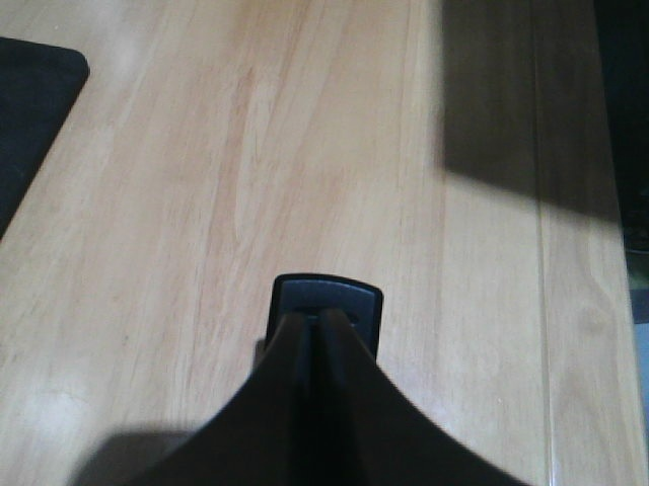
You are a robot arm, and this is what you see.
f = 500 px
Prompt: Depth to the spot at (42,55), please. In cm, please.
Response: 27.2 cm from the camera.

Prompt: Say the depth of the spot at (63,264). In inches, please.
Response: Depth: 9.0 in.

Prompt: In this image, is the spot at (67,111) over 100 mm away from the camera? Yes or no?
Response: yes

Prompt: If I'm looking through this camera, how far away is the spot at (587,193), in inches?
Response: Around 10.1 in.

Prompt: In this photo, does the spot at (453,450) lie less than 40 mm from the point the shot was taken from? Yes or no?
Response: no

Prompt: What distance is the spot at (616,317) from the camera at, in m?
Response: About 0.229 m from the camera.

